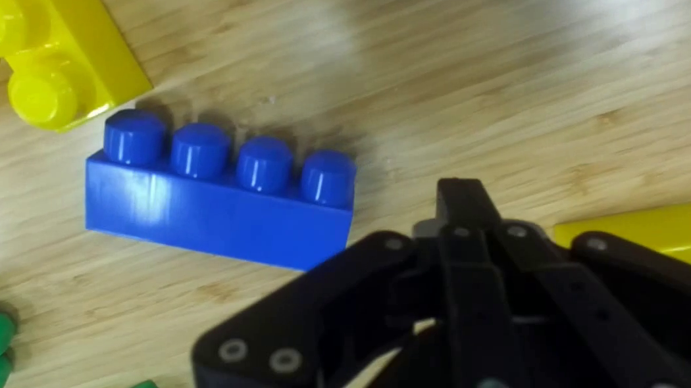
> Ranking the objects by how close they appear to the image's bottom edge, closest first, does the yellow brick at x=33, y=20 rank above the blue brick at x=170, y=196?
no
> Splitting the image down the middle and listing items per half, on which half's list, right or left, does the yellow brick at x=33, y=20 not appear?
right
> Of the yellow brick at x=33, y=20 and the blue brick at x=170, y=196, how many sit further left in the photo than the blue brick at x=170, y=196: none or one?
one
